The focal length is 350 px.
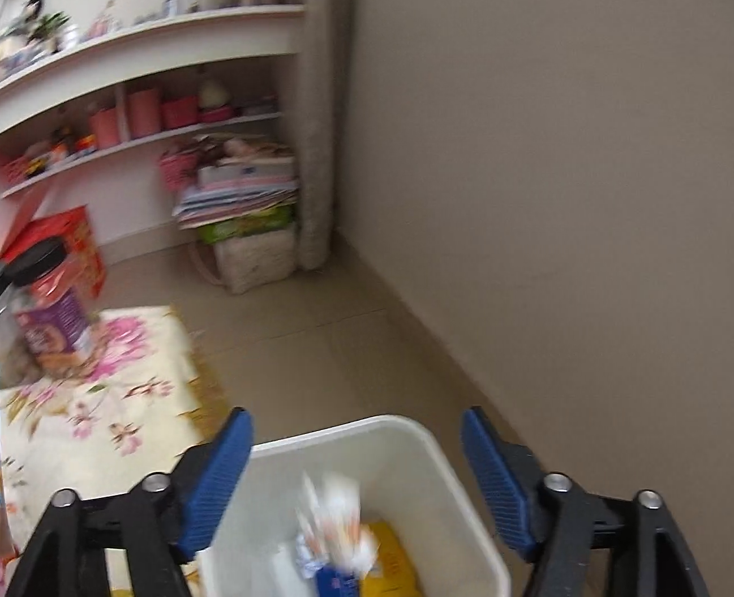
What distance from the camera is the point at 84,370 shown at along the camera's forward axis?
32.3 centimetres

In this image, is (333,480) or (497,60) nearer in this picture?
(333,480)

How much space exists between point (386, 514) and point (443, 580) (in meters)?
0.13

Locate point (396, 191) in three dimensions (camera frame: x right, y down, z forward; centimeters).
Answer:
(6.4, -22.9, 71.8)

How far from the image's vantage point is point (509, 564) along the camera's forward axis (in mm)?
385

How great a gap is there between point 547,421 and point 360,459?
0.30m

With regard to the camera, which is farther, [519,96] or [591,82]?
[519,96]

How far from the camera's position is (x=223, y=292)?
92.9 centimetres

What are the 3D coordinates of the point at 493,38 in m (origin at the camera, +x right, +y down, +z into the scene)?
(0.180, -0.372, 0.369)

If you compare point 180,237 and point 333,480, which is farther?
point 180,237

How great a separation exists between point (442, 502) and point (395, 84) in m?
0.71

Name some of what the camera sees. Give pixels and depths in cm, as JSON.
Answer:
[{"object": "floral-cloth desk", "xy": [93, 402], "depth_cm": 29.8}, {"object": "white trash bin", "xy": [472, 549], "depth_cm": 22.4}, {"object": "bare beige wall", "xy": [586, 181], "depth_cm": 32.8}, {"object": "yellow packet", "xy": [387, 566], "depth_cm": 34.8}]

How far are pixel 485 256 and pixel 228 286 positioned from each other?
69.7 cm

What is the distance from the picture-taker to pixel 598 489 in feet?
1.16

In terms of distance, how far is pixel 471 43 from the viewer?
0.41 metres

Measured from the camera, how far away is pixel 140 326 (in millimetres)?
414

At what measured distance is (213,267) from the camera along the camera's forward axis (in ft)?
3.14

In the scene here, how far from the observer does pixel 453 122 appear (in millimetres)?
509
